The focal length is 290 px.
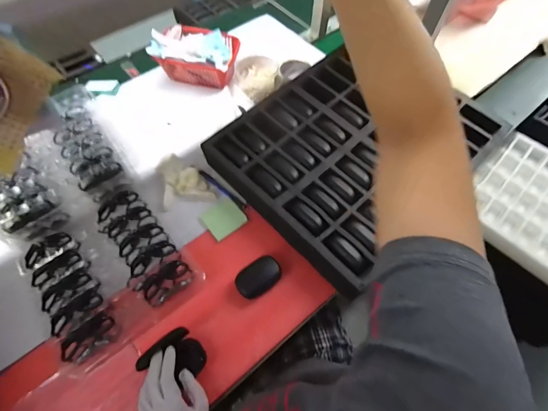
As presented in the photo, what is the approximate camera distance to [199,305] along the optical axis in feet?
1.789

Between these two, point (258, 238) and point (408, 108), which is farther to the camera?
point (258, 238)

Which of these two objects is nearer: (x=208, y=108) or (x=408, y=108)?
(x=408, y=108)

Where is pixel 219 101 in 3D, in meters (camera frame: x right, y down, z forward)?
(-0.150, -0.284, 0.801)

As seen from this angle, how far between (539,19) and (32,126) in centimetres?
142.7

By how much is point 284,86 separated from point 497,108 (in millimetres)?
598

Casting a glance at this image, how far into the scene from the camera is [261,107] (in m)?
0.683

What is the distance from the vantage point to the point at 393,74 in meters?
0.254

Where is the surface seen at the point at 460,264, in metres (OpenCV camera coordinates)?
(0.124, 0.039, 0.194)

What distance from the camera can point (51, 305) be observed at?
0.505m

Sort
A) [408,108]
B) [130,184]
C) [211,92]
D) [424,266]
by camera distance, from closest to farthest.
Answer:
[424,266]
[408,108]
[130,184]
[211,92]

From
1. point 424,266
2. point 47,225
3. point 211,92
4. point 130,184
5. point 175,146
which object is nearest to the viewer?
point 424,266

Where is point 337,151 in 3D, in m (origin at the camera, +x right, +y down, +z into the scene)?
(0.135, -0.115, 0.617)

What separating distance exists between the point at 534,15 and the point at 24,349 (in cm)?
168.6

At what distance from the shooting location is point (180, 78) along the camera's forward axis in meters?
0.819

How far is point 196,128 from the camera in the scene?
761 mm

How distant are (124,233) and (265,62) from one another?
575 millimetres

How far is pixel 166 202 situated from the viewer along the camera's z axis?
641mm

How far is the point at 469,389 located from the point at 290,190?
17.60 inches

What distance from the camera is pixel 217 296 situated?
0.554 m

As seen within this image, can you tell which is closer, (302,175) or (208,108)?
(302,175)

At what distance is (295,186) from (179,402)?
40.4 centimetres

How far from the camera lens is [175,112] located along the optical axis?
79.2cm
